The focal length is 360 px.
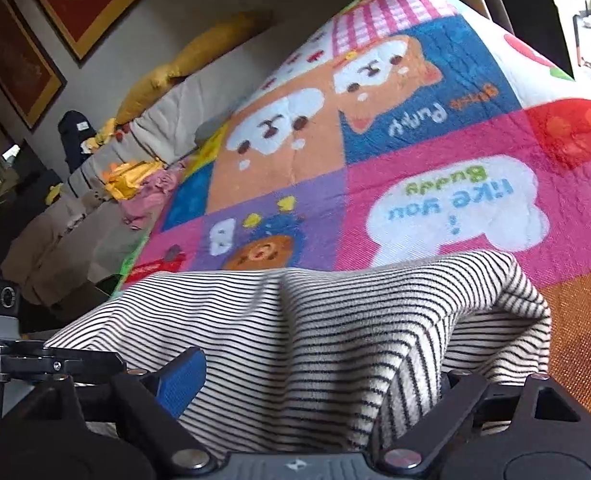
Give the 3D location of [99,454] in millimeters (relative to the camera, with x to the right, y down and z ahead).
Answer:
(-37, 39, 51)

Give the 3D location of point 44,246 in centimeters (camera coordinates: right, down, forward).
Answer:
(-160.6, 0.8, 190.2)

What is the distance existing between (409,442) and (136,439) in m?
0.06

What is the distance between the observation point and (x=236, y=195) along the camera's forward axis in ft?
1.43

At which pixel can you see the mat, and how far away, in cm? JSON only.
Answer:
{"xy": [461, 145], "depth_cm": 29.9}

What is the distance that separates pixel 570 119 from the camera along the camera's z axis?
240 mm

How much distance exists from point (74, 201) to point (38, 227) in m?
0.31

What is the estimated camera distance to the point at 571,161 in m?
0.22

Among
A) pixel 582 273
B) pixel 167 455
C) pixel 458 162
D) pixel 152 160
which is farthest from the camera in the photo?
pixel 152 160

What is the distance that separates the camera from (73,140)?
1.94 meters

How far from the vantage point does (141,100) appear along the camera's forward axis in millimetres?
1454

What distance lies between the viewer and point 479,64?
0.31 metres

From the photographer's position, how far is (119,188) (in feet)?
4.79

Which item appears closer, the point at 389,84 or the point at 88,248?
the point at 389,84

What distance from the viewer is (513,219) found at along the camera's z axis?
0.22m

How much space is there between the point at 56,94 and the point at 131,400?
2.55 m

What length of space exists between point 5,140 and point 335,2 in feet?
9.42

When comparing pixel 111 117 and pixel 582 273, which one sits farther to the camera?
pixel 111 117
